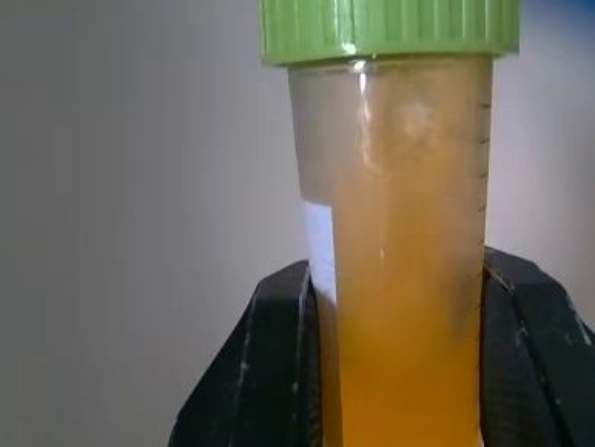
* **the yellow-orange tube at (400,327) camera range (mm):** 75
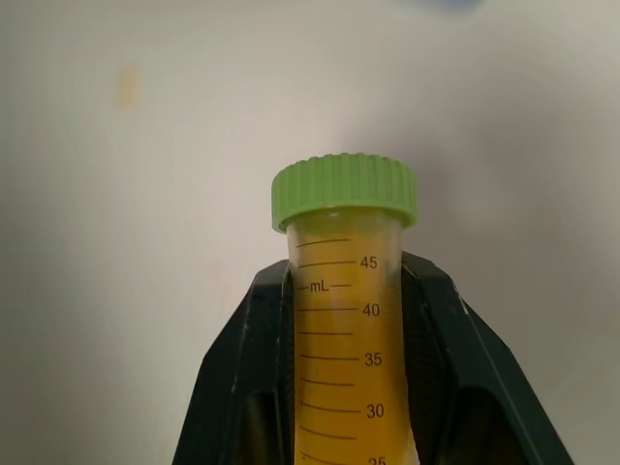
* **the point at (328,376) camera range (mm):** 79
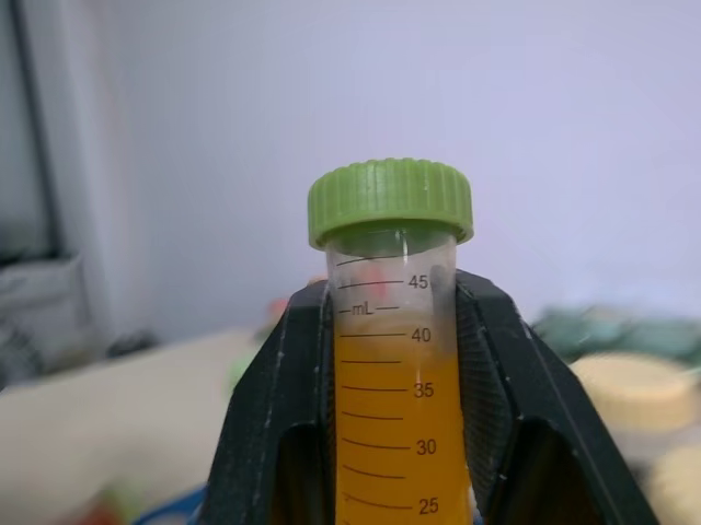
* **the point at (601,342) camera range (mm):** 375
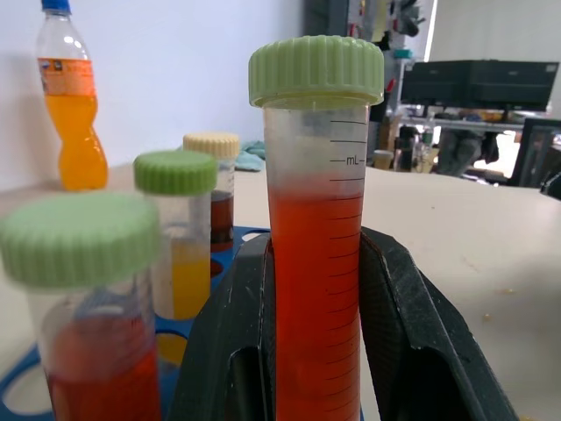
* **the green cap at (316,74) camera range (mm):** 74
